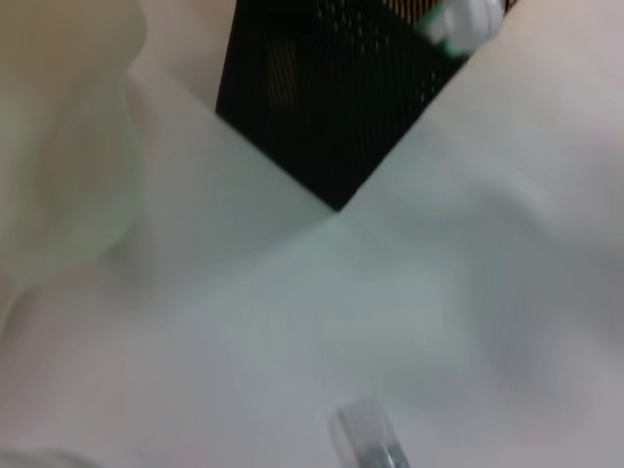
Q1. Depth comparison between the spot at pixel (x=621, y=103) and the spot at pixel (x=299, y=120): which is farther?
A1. The spot at pixel (x=621, y=103) sits farther back.

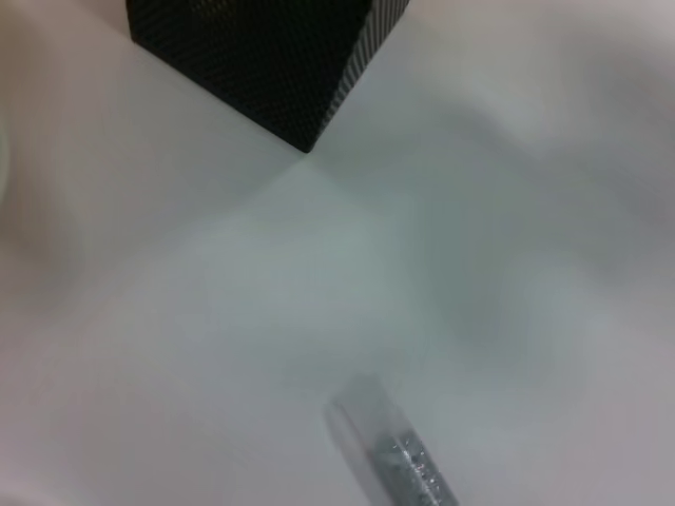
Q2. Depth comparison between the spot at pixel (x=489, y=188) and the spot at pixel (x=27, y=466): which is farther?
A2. The spot at pixel (x=489, y=188) sits farther back.

